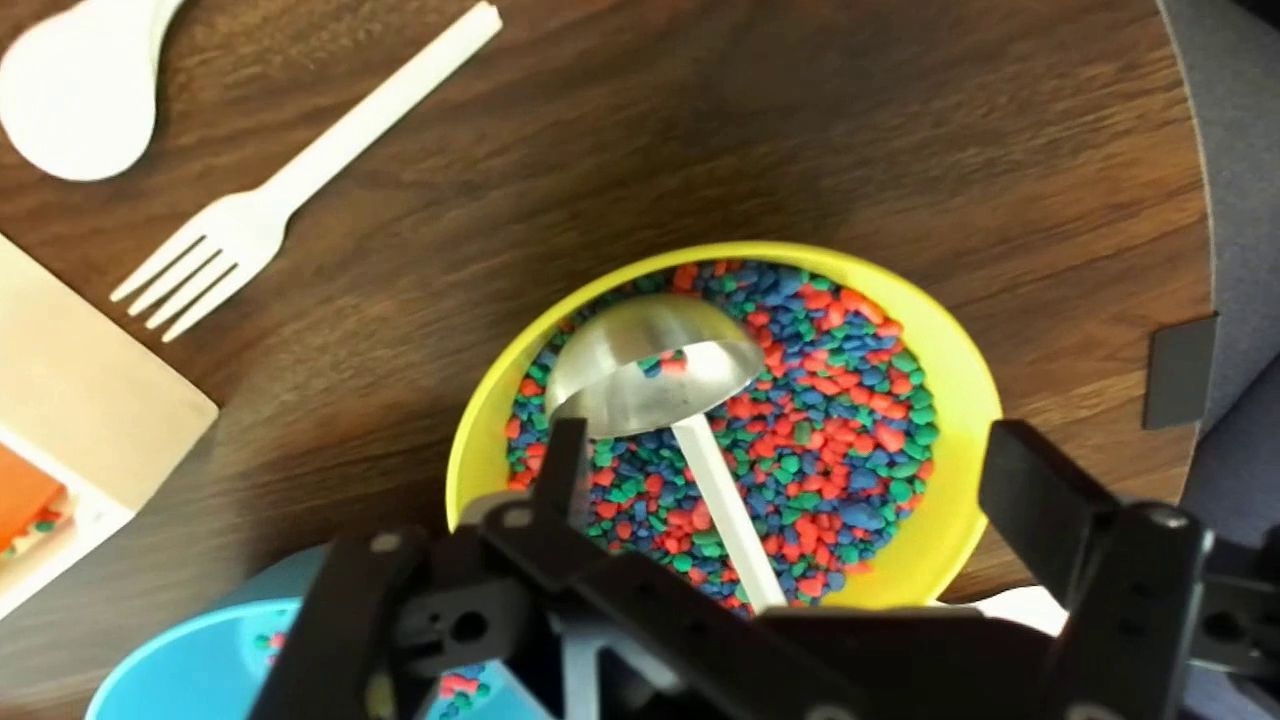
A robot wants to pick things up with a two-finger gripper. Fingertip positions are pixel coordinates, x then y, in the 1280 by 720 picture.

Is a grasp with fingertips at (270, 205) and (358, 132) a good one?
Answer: No

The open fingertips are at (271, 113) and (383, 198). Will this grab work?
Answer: Yes

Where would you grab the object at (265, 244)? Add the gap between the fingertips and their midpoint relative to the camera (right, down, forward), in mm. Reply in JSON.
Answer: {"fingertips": [[256, 138], [338, 225]], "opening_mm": 35, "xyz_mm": [-112, -58, 236]}

